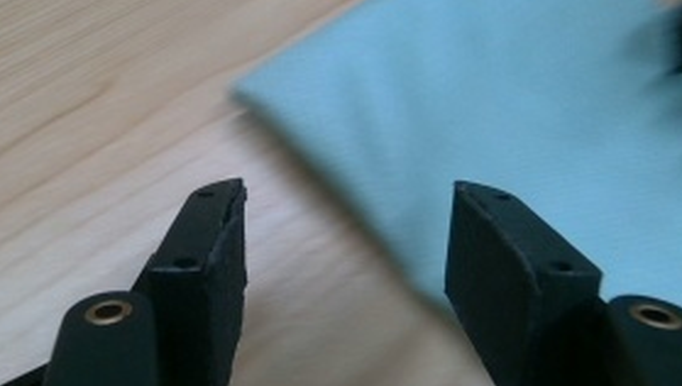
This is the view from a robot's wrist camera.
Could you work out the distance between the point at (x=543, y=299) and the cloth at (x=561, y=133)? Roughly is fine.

9 cm.

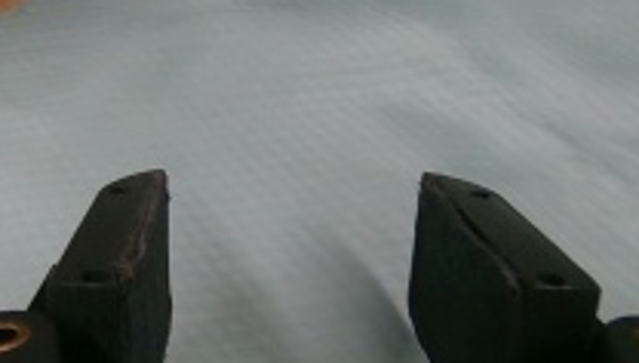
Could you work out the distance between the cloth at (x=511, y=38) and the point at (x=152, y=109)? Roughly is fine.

8 cm.

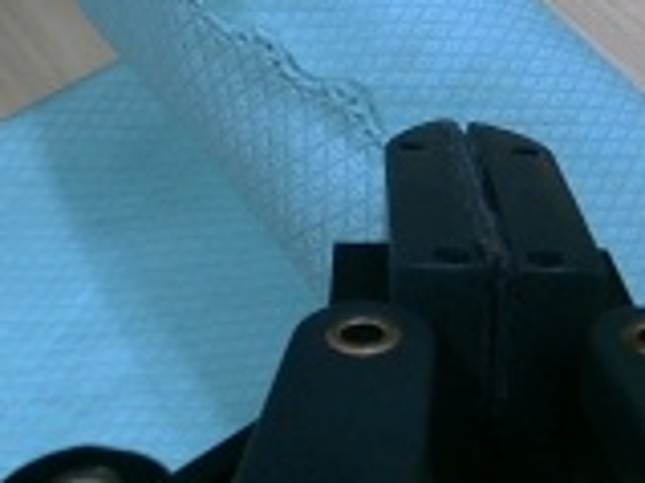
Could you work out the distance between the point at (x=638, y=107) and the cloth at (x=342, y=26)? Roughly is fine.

5 cm.

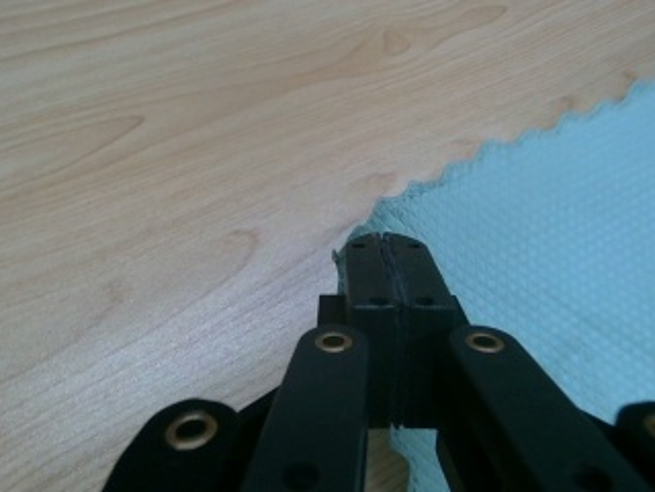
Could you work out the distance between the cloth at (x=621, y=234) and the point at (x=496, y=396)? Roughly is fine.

10 cm.

